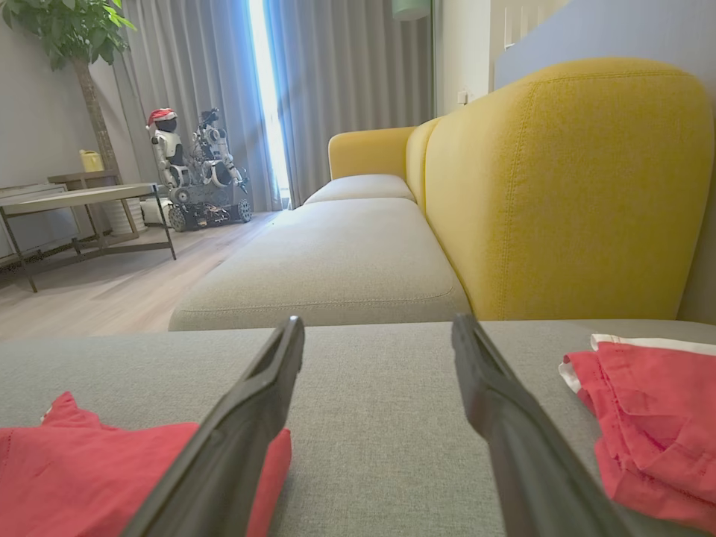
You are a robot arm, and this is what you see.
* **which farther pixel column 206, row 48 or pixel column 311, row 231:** Pixel column 206, row 48
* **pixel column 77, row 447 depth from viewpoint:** 0.22 metres
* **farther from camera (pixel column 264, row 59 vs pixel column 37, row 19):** Pixel column 264, row 59
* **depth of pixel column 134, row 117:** 3.62 metres
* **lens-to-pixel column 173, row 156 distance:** 3.45 metres
